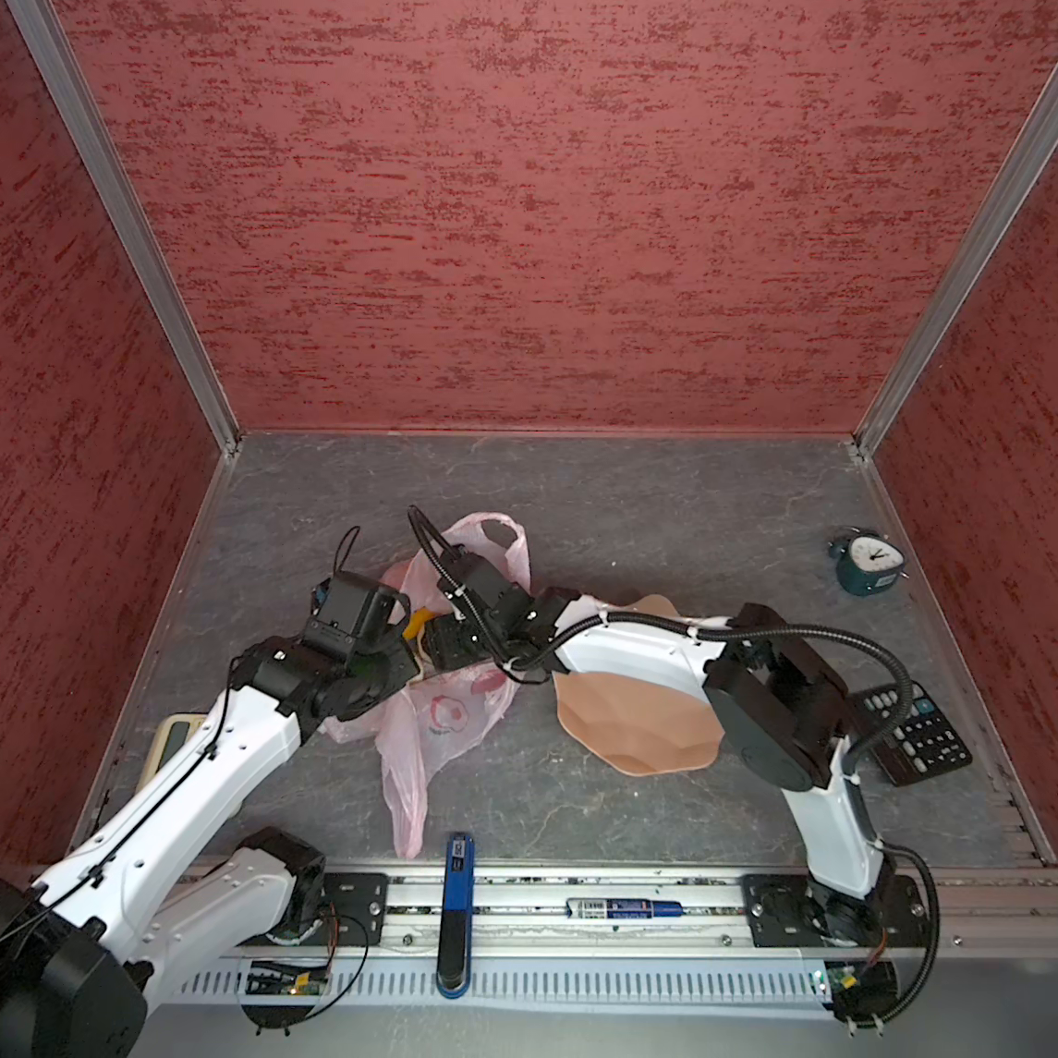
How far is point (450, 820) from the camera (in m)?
0.819
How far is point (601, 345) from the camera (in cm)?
110.9
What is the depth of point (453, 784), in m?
0.850
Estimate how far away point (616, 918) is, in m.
0.746
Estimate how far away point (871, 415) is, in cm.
123.0
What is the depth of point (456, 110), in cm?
83.0
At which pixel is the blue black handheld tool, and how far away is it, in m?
(453, 978), 0.671 m
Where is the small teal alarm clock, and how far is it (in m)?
(869, 563), 1.017 m
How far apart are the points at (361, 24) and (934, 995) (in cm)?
123.0
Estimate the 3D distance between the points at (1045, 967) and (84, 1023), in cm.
96.9
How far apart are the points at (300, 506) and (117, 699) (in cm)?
38.2
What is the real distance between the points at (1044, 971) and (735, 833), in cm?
37.2
